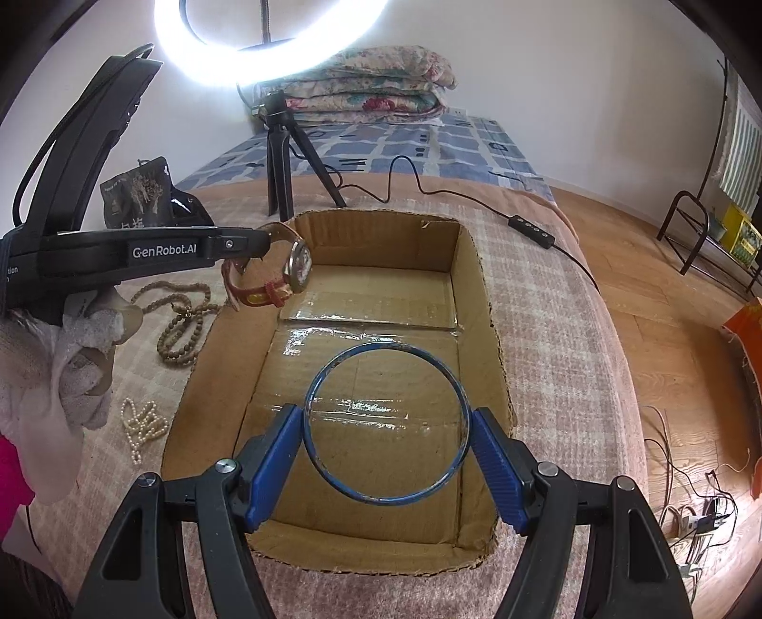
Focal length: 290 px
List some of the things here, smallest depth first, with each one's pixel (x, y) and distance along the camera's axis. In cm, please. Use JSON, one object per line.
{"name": "cardboard box", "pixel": [385, 423], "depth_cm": 19.1}
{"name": "black tripod", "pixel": [282, 125], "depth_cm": 25.7}
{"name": "brown bead necklace", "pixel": [181, 303], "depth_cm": 28.1}
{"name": "black inline remote", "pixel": [545, 239], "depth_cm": 32.9}

